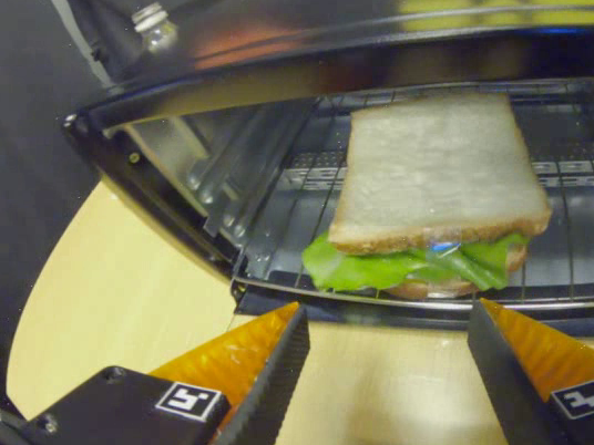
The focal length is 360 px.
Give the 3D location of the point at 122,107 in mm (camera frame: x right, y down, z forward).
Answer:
(-76, -50, 131)

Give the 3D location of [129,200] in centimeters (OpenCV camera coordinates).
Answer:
(-9.5, -1.0, 18.5)

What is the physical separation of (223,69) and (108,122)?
7.9 centimetres

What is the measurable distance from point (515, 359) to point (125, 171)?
0.190 meters

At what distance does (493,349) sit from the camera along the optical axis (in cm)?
10.3

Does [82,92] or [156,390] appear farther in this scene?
[82,92]

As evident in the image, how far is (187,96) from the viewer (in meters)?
0.113

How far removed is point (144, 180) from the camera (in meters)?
0.179

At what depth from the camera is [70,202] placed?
82.7cm

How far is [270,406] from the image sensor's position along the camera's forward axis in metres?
0.093

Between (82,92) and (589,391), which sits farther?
(82,92)

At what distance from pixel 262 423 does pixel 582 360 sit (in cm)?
9.3

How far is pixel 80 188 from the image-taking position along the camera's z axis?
0.852 meters

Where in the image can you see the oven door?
[383,430]

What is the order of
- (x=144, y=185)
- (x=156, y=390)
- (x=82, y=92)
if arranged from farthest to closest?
(x=82, y=92)
(x=144, y=185)
(x=156, y=390)

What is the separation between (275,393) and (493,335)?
3.00 inches

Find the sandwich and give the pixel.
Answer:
(433, 203)

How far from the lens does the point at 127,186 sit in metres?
0.175

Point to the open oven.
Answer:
[461, 53]

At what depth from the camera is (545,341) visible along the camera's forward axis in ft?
0.295
